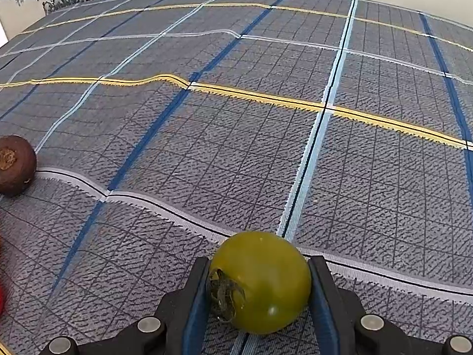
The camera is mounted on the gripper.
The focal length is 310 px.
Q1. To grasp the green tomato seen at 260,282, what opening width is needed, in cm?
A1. Something like 3.6 centimetres.

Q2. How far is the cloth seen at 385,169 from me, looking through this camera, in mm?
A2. Depth: 163 millimetres.

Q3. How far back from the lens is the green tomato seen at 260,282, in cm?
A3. Estimated at 9.5 centimetres.

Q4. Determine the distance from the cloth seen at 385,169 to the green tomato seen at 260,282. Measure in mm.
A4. About 107 millimetres apart.

